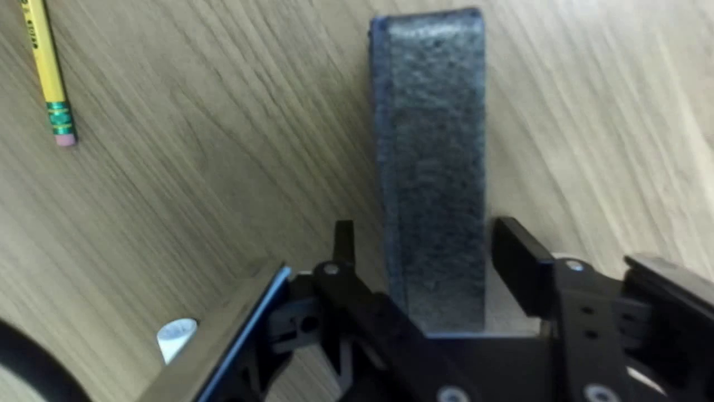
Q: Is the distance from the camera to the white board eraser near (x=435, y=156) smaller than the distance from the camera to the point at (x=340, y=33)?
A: Yes.
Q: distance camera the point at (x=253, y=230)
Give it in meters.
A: 0.197m.
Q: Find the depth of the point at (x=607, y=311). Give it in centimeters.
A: 9.5cm.
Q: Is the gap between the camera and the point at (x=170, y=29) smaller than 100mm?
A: No.
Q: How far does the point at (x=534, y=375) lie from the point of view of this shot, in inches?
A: 3.3in.
